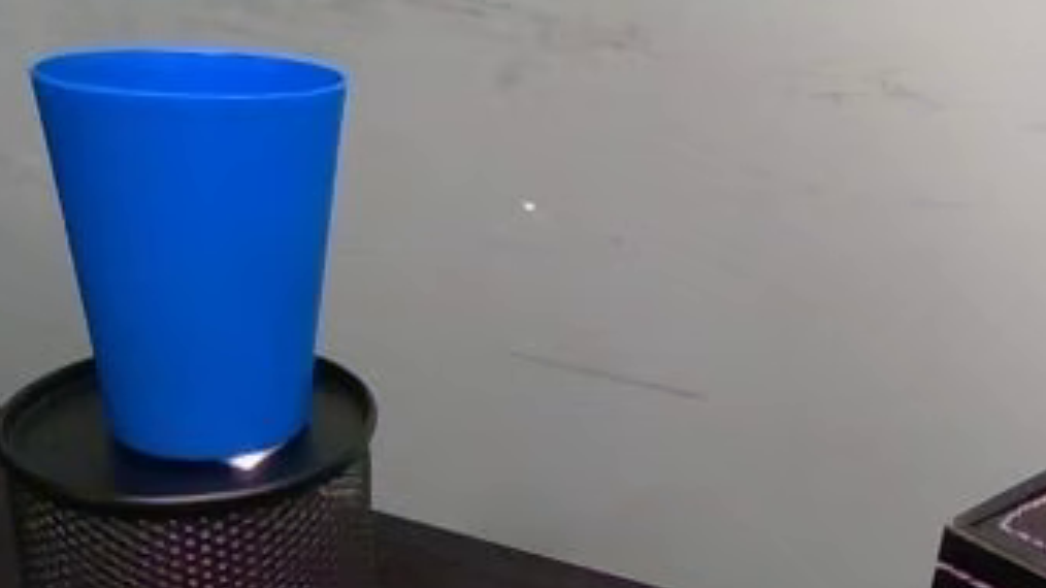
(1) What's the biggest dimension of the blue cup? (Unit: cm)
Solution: About 9.5 centimeters.
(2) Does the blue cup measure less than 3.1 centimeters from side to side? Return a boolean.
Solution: False
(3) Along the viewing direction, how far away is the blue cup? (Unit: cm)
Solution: About 23.4 centimeters.
